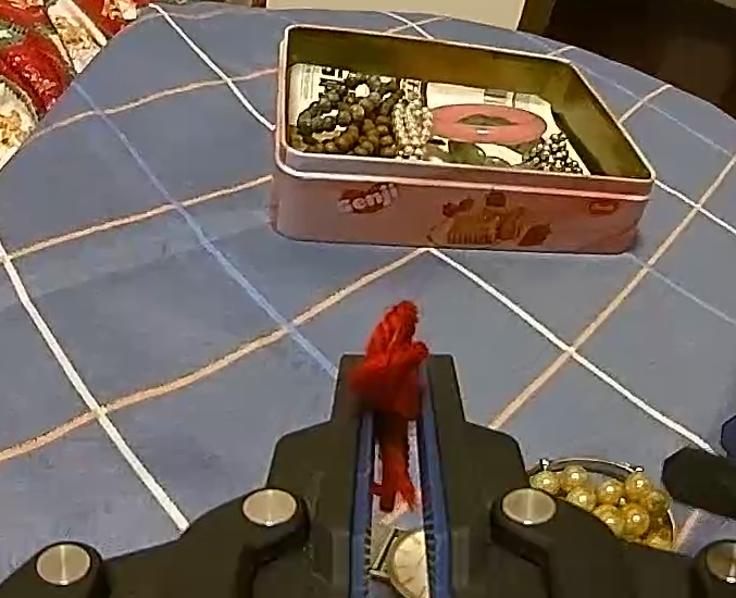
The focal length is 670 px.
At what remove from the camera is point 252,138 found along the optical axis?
14.63 inches

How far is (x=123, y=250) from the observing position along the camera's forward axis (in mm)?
285

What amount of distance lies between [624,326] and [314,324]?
0.15 m

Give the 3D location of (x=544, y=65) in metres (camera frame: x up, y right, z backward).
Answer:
(0.158, 0.122, -0.429)

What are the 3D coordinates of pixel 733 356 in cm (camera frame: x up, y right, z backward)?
(-3.5, 18.7, -30.9)

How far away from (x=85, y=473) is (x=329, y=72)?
0.31m

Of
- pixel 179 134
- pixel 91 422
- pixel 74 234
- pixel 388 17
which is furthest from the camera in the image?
pixel 388 17

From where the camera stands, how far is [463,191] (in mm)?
314

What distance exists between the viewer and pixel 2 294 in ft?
0.81

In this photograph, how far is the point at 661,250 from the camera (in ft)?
1.19

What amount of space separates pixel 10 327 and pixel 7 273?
3.0 centimetres

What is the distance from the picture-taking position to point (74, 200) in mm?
298

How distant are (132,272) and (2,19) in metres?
0.29

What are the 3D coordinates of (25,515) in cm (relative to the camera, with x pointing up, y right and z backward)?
(-7.3, -10.9, -18.8)

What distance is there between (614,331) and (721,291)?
89 mm

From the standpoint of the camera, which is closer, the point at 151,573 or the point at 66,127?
the point at 151,573

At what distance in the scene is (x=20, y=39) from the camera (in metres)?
0.41

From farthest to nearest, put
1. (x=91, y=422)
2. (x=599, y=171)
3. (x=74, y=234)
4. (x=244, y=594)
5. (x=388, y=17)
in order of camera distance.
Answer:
(x=388, y=17), (x=599, y=171), (x=74, y=234), (x=91, y=422), (x=244, y=594)

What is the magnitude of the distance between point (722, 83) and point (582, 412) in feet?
10.09

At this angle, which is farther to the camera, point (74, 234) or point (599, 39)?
point (599, 39)

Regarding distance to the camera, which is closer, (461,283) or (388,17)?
(461,283)

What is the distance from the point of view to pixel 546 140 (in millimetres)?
373

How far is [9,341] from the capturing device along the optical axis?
0.765 ft
